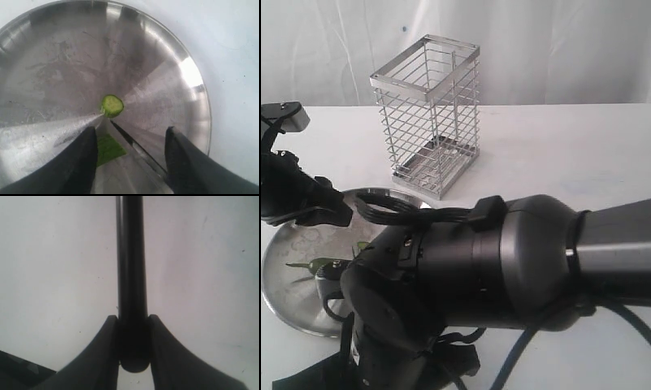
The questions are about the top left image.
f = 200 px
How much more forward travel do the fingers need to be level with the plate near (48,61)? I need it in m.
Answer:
About 0.108 metres.
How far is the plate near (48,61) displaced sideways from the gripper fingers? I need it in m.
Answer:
Left: 0.087 metres.
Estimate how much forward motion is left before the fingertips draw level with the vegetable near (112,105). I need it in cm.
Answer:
About 8.7 centimetres.
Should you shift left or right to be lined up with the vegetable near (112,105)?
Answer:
Left.
